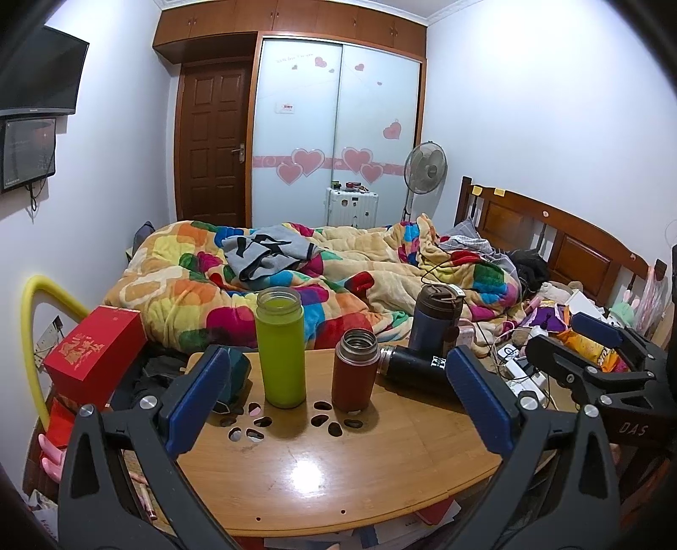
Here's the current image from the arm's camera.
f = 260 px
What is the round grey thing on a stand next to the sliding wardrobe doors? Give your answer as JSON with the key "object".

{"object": "electric fan"}

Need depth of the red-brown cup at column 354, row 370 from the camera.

About 31.7 cm

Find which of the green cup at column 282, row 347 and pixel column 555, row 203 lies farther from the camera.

Pixel column 555, row 203

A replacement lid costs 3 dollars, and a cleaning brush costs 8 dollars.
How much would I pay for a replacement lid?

A replacement lid costs 3 dollars.

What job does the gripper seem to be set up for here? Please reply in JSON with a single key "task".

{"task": "handling or arranging the bottles and cups on the table"}

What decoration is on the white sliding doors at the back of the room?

The white sliding doors are decorated with pink hearts and a pink horizontal band.

